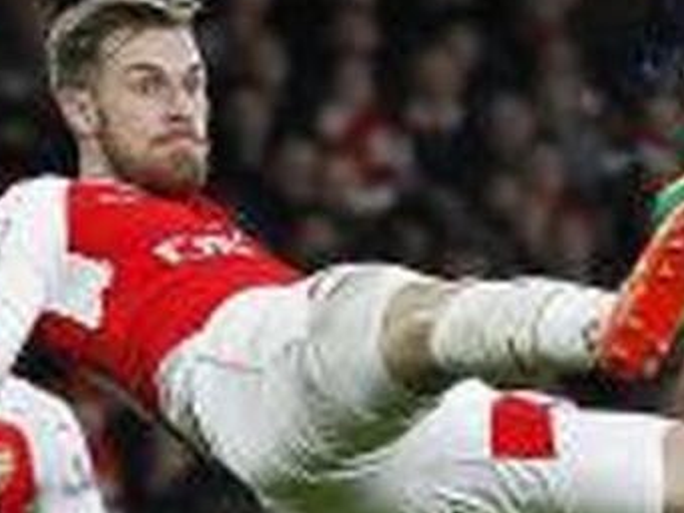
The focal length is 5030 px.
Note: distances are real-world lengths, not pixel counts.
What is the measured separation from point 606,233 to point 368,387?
27.5 feet

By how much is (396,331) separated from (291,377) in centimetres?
34

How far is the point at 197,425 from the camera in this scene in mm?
9619

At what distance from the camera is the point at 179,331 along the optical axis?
31.8ft

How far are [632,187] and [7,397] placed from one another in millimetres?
5951

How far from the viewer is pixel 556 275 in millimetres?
17050

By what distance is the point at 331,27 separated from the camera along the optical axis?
57.8ft

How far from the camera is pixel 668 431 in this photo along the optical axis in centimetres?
897

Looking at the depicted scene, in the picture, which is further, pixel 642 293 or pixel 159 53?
pixel 159 53

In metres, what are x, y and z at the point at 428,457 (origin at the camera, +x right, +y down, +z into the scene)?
(0.16, 0.37, 9.26)

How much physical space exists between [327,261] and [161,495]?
1051mm

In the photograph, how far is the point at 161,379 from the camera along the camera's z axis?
9.69 m

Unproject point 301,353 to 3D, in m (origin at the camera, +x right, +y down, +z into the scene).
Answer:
(-0.07, 0.18, 9.28)

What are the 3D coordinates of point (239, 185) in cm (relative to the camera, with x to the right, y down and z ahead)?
(-34, -24, 1678)

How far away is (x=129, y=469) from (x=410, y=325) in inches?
276

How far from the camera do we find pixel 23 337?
9643 millimetres

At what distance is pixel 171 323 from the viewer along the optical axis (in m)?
9.71

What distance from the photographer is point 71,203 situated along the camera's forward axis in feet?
32.6

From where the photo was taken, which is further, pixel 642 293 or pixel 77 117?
pixel 77 117

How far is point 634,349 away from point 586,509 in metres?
0.54
